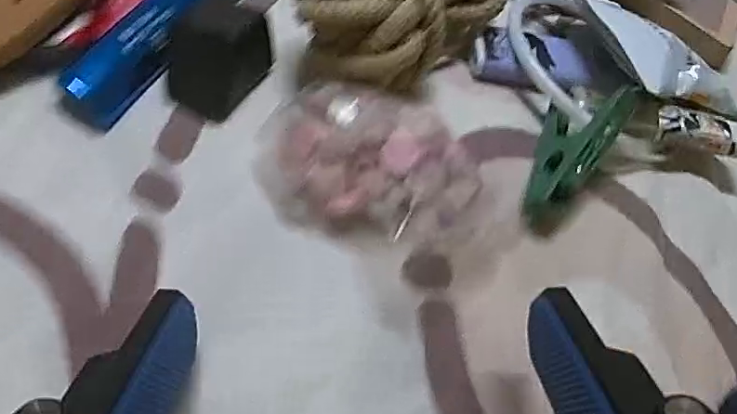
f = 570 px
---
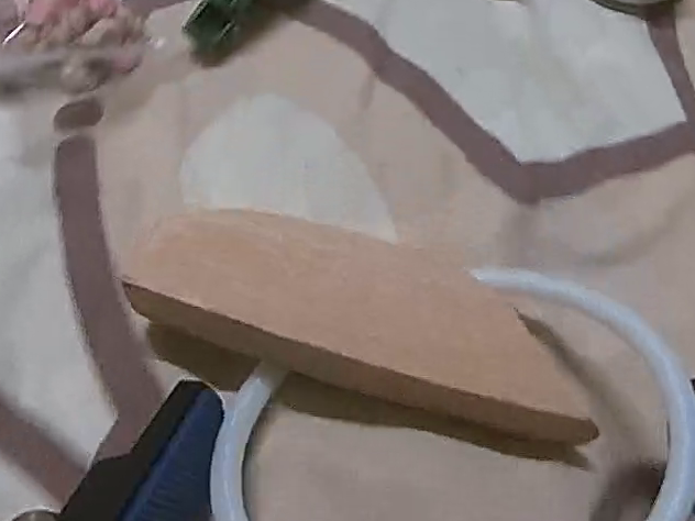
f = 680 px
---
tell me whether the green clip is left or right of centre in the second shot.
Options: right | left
left
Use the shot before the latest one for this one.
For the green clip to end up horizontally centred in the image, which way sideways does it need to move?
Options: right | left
left
